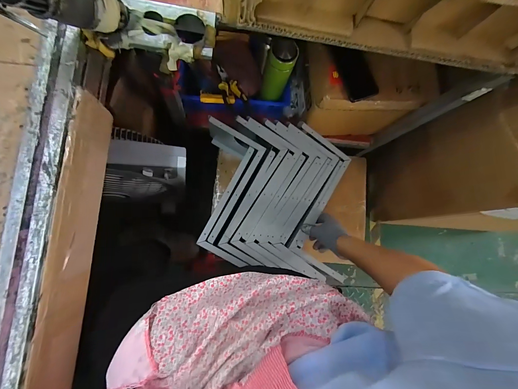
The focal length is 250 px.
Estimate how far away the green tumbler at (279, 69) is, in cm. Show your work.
Opposite edges: (288, 38), (269, 100)
True span: about 15.6 cm
Span in pixels = sqrt((288 - 269)^2 + (100 - 38)^2) = 65 px
Depth = focal length * true span / span in pixels = 250 * 15.6 / 65 = 60.0 cm
